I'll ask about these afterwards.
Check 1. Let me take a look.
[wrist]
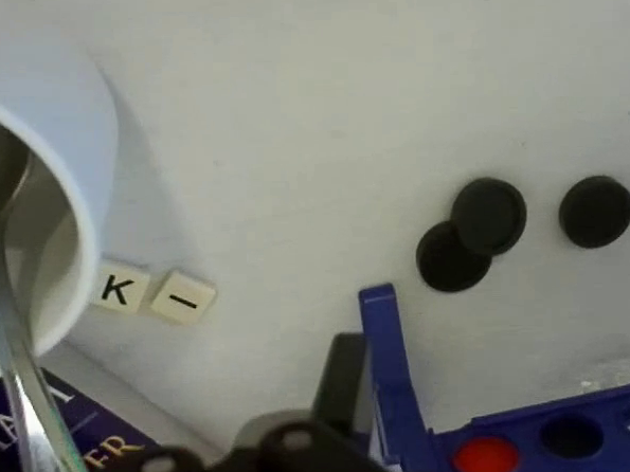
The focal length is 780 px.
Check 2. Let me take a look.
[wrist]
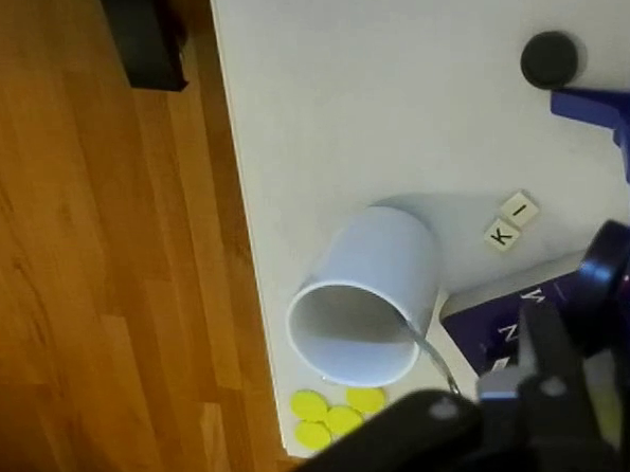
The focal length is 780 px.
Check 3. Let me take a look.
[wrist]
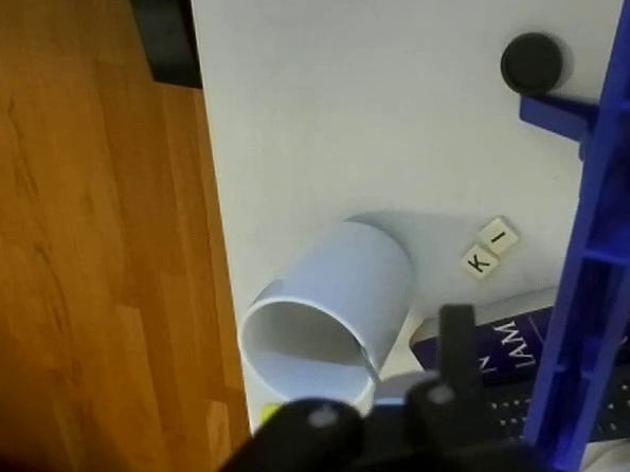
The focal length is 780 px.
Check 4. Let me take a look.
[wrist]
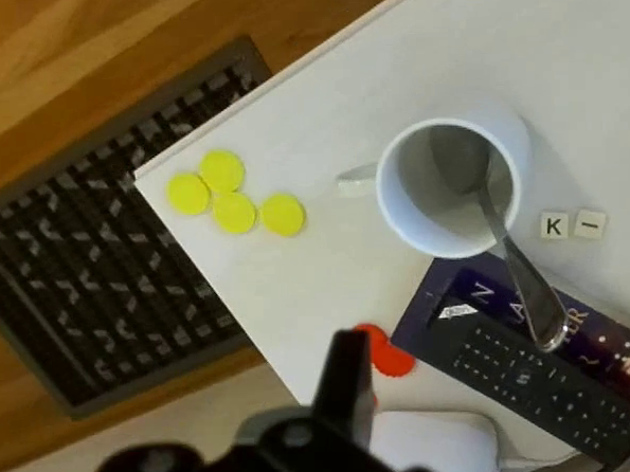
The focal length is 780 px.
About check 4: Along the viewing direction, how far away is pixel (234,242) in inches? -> ~23.2 inches
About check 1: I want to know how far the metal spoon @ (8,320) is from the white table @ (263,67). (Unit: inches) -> ~4.5 inches
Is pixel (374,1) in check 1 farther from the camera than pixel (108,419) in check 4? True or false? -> False
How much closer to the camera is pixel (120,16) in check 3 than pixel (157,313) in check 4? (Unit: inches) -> 9.5 inches
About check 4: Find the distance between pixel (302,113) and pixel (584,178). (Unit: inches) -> ~7.6 inches
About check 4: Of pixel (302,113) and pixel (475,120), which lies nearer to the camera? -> Pixel (475,120)
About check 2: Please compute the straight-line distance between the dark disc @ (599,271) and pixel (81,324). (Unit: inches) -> ~61.9 inches
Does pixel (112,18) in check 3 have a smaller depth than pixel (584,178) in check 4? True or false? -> False
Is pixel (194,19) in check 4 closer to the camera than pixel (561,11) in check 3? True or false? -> False
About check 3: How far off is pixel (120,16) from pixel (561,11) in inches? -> ~37.8 inches
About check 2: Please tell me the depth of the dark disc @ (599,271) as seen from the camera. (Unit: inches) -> ~6.1 inches
